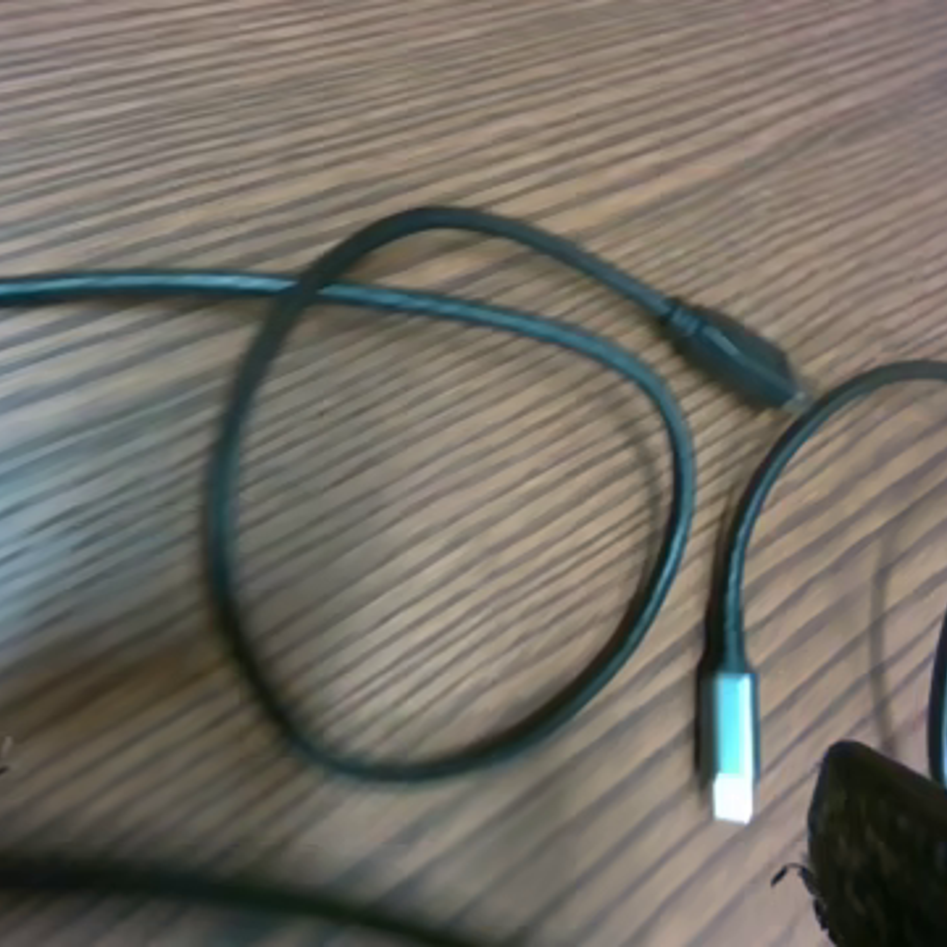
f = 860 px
The arm brings its fingertips to the plug @ column 737, row 356 by translating the gripper 7.4 cm right, 1.5 cm up and 11.1 cm forward.
